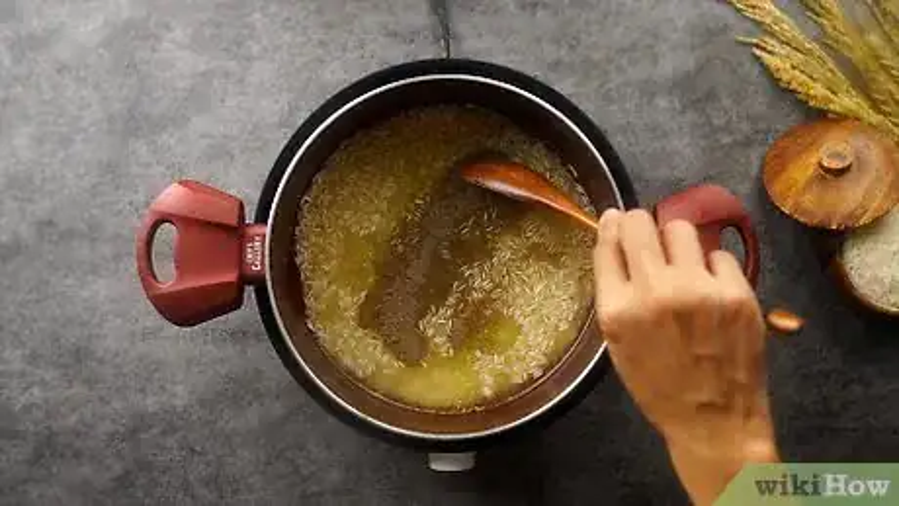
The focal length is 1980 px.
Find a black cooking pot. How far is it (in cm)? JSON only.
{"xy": [278, 276], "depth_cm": 127.4}
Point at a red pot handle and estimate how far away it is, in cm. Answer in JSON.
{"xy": [200, 253], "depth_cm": 124.9}
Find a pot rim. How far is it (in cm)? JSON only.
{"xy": [288, 174], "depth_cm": 127.0}
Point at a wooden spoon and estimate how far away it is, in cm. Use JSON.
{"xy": [561, 204], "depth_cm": 126.5}
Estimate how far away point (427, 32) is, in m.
1.444
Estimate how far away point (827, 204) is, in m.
1.355
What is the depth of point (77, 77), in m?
1.452
